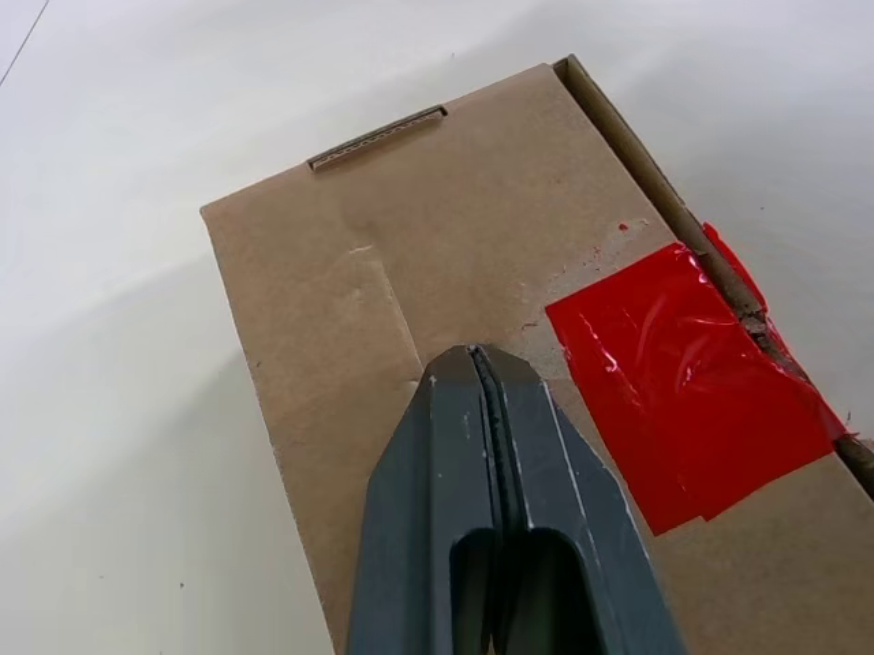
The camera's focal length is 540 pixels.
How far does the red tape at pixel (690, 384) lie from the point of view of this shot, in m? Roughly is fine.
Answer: 0.09 m
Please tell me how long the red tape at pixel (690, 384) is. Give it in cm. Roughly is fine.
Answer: 4 cm
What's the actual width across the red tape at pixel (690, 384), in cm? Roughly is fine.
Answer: 3 cm
